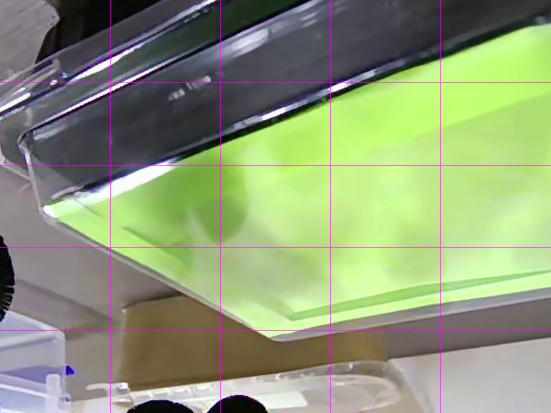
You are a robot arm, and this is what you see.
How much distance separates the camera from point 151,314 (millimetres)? 333 millimeters
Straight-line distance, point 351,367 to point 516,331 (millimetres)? 187 millimeters
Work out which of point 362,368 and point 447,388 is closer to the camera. point 362,368
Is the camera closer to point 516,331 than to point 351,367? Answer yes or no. no
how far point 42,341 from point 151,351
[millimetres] 84 millimeters
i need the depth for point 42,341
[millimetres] 350 millimeters
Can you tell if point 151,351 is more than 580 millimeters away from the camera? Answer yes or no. no
